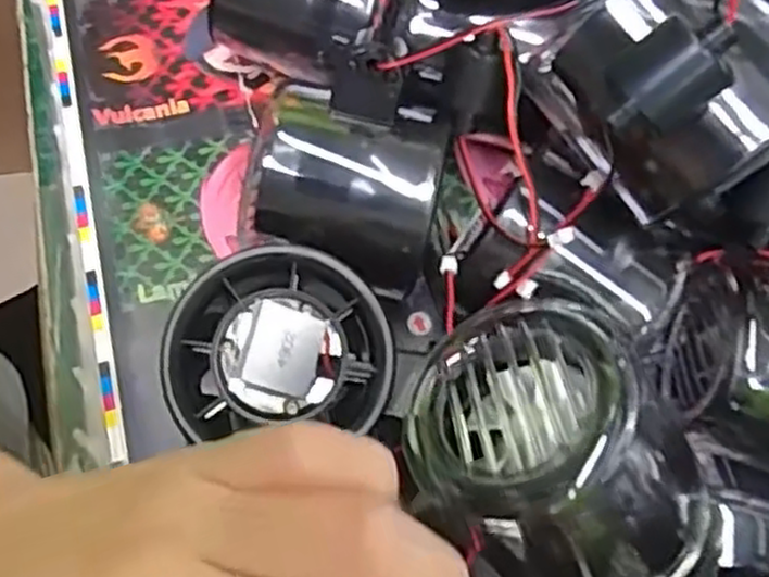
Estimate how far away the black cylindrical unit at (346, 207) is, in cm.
25.0
